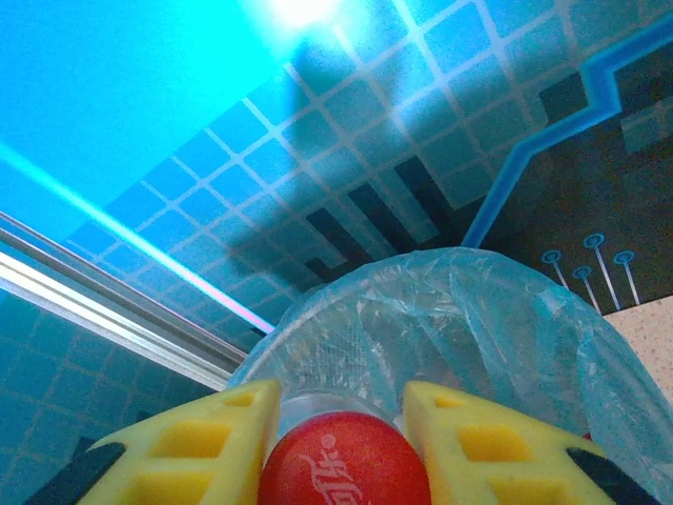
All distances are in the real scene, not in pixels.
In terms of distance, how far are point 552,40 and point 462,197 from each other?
0.124 metres

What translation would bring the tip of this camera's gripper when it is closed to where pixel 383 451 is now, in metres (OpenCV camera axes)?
(0.007, 0.000, -0.023)

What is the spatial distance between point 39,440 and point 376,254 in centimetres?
32.0

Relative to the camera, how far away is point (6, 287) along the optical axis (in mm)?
349

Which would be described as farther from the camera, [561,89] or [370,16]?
[561,89]

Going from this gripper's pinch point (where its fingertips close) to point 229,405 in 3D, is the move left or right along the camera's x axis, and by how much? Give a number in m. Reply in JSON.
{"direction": "left", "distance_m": 0.021}

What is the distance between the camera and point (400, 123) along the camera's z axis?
0.285 meters

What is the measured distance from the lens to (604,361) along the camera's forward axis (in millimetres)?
164

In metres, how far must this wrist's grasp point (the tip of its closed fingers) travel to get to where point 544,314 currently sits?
0.134

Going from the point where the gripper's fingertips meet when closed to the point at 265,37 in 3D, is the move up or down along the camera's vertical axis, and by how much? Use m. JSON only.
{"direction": "up", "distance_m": 0.163}

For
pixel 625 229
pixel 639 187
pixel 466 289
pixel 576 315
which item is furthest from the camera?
pixel 625 229

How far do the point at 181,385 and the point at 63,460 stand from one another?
0.133 m

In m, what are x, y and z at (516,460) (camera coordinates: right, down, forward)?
(0.029, 0.033, 0.064)

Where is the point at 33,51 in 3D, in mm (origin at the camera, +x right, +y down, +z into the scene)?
(-186, -123, 249)

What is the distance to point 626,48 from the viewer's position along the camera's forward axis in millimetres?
248

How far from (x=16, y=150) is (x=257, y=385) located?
0.323m

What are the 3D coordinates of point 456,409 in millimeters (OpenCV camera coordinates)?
(22, 29, 74)

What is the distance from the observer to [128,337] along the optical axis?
413 millimetres

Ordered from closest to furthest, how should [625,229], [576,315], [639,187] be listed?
1. [576,315]
2. [639,187]
3. [625,229]

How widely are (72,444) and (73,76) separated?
0.295 meters

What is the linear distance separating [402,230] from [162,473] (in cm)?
31.6

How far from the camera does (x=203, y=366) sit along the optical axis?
1.523 ft

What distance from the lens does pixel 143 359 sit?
0.432 m

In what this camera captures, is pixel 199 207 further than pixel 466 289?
Yes

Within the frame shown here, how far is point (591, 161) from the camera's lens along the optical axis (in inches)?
12.00

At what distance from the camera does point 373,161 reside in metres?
0.308
